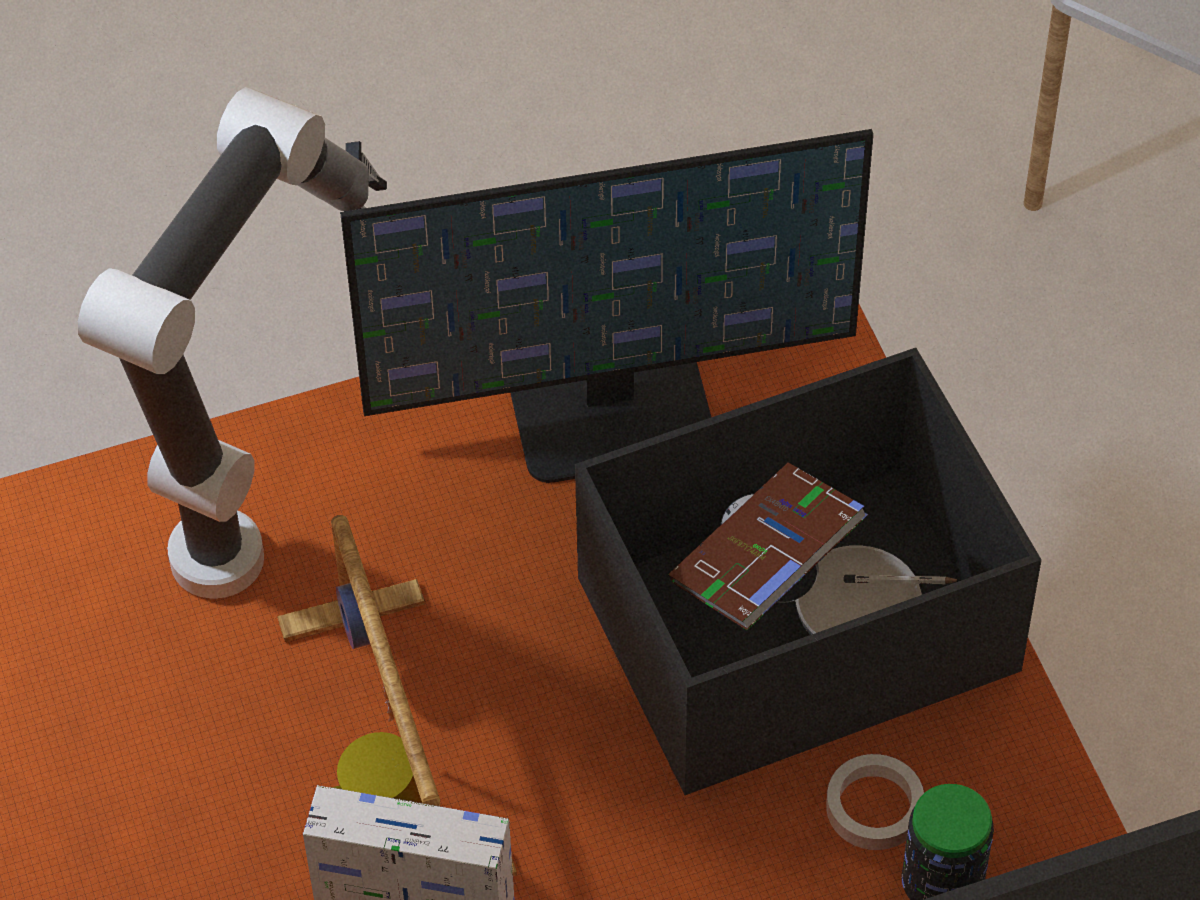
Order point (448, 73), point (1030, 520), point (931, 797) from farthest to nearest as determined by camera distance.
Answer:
point (448, 73)
point (1030, 520)
point (931, 797)

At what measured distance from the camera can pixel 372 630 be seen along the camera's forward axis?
11.245ft

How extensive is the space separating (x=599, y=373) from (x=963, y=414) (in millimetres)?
1082

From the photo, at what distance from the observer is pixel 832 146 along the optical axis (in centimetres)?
350.2

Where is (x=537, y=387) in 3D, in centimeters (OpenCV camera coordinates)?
(-7.1, -7.1, 374.6)

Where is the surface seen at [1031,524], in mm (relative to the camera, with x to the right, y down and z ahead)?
(598, 103, 4587)

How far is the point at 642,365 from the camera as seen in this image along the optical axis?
375.0 cm

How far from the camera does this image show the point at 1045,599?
177.78 inches

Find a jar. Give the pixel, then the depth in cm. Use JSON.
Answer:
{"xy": [946, 841], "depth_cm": 333.4}

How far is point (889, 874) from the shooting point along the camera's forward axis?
3.47 m

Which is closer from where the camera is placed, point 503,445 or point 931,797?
point 931,797

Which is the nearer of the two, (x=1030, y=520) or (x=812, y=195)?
(x=812, y=195)

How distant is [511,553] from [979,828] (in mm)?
660

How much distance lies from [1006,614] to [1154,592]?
1077 mm

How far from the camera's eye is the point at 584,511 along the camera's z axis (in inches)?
139.33

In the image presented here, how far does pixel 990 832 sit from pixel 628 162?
6.058ft

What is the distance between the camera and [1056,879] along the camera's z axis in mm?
3177

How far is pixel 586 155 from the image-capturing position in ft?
16.35
